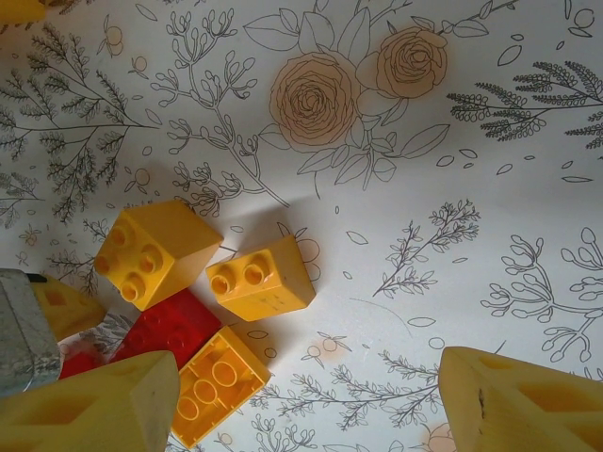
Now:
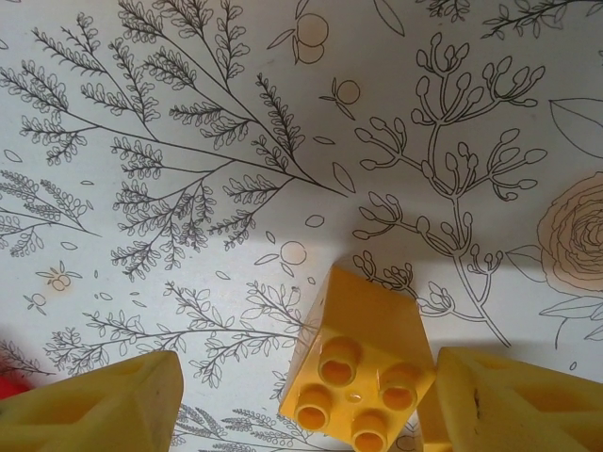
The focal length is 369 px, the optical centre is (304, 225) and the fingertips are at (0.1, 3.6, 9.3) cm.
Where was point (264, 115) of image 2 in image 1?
[105, 93]
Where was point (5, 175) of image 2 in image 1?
out of view
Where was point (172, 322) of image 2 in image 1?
[92, 249]
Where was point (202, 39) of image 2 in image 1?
[66, 61]
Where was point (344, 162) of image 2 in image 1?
[151, 107]
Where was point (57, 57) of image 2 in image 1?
[6, 97]
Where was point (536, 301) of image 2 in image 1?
[291, 165]
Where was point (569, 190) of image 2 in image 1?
[277, 78]
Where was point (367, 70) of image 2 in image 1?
[146, 47]
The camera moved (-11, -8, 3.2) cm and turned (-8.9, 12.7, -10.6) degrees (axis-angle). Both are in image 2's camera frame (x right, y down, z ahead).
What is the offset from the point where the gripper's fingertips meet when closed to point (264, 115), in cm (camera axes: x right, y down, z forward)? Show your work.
Same point in image 1: (105, 93)
Lens distortion: small
Corrected for the turn = (105, 93) rotated by (8.9, -12.7, 10.6) degrees = (1, -59)
Parallax in x = 1 - 264 = -263 px
Pixels from centre = 1 - 304 = -303 px
Depth = (focal length × move right - pixels from centre × move ahead) / parallax = (369 × (-11) - (-303) × 3.2) / (-263) = (-4059 - (-969.6)) / (-263) = -3089.4 / (-263) = 11.7 cm
Right of the camera = (x - centre x) × depth / focal length = (264 - 304) × 11.7 / 369 = -1.3 cm
Down from the camera = (y - centre y) × depth / focal length = (115 - 225) × 11.7 / 369 = -3.5 cm
Offset = (right, down, depth) - fingertips = (-1.3, -3.5, 11.7) - (0.1, 3.6, 9.3) = (-1.4, -7.1, 2.4) cm
Would closing now pinch that exact spot? no
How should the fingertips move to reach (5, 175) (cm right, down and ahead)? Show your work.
Same point in image 1: out of view, so can't triangulate
Estimated depth ≈ 13.4 cm
Right of the camera = (x - centre x) × depth / focal length = (5 - 304) × 13.4 / 369 = -10.9 cm
Down from the camera = (y - centre y) × depth / focal length = (175 - 225) × 13.4 / 369 = -1.8 cm
Offset = (right, down, depth) - fingertips = (-10.9, -1.8, 13.4) - (0.1, 3.6, 9.3) = (-11.0, -5.4, 4.1) cm
Would closing now pinch that exact spot? no
